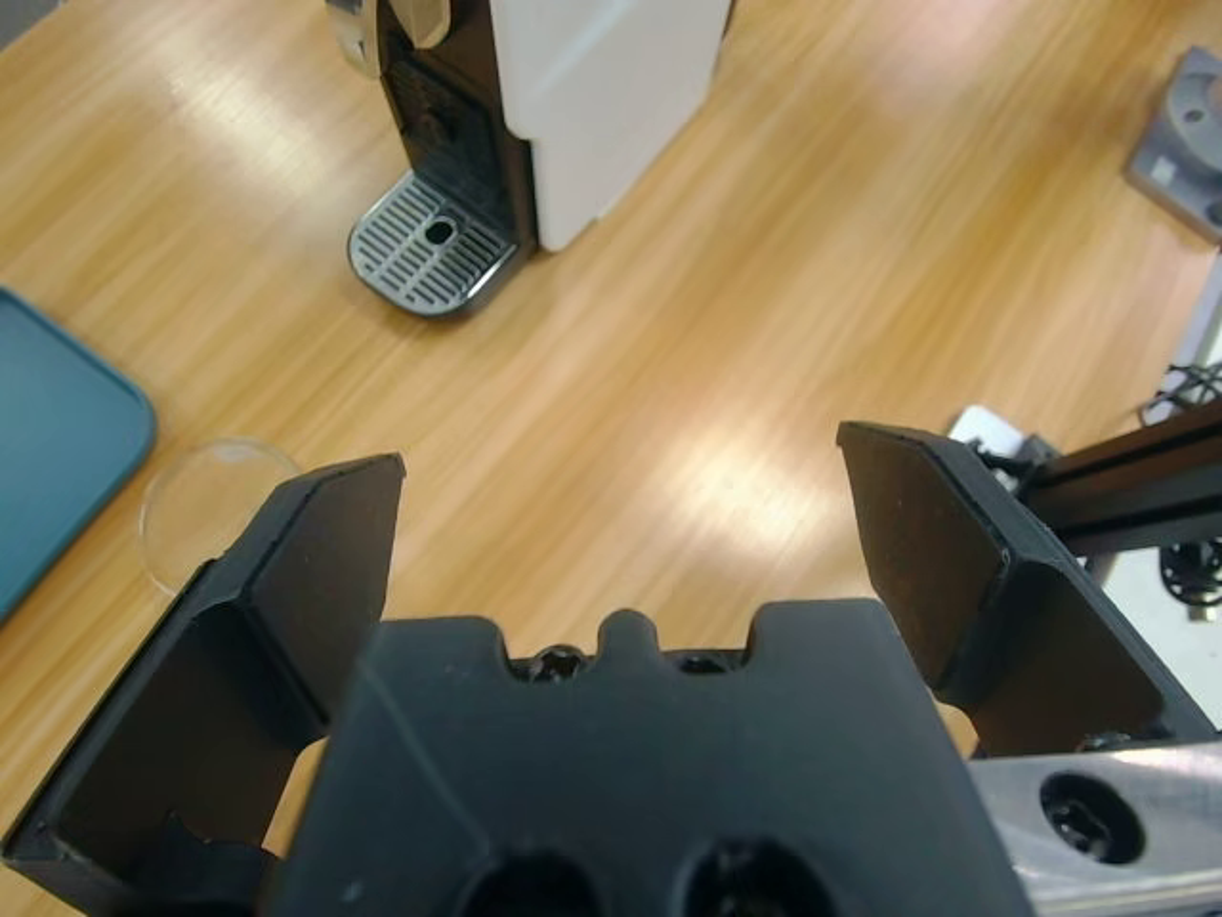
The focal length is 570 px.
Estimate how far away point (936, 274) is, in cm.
38.9
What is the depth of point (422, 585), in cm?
31.6
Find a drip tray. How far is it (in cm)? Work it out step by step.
Location: (422, 249)
Endpoints: (367, 214), (486, 293)
Span in the image = √((486 − 367)² + (293 − 214)²) = 143 px
Real span ≈ 8.4 cm
Depth = focal length × real span ÷ span in the image = 570 × 8.4 ÷ 143 = 33.5 cm
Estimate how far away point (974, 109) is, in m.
0.423
